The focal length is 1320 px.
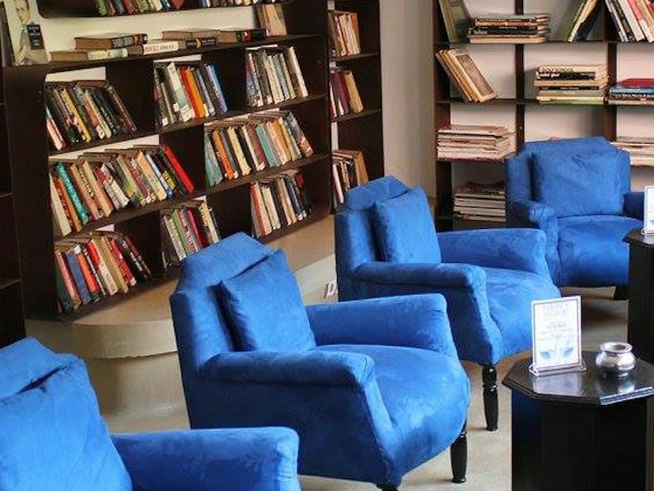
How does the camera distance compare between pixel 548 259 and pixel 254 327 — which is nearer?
pixel 254 327

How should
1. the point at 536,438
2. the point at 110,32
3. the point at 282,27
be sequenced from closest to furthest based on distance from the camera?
the point at 536,438
the point at 110,32
the point at 282,27

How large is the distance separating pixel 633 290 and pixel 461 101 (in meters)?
2.38

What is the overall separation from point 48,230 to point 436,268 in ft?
4.62

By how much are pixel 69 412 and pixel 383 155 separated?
15.3ft

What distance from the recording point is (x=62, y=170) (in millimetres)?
4954

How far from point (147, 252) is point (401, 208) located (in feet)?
3.67

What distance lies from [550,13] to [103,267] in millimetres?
3248

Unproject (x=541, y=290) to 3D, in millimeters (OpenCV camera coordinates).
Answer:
(823, 173, 5069)

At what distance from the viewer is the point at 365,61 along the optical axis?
24.1 ft

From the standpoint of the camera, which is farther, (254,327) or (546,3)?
(546,3)

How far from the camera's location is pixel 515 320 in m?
4.88

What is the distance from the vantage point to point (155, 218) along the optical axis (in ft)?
17.8

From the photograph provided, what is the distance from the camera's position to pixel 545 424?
11.3ft

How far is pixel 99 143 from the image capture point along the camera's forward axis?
5.09 metres

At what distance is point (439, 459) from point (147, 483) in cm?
145

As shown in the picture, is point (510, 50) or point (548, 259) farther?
point (510, 50)

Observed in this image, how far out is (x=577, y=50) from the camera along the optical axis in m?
7.19

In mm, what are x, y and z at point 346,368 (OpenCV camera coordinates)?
(55, 335, 3658)

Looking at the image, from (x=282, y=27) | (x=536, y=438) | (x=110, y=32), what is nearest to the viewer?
(x=536, y=438)

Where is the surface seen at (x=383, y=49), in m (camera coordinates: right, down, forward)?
(0.33, -1.14, 7.62)

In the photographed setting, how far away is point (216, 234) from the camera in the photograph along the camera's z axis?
593 cm

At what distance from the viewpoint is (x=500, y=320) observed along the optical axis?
4.84 m
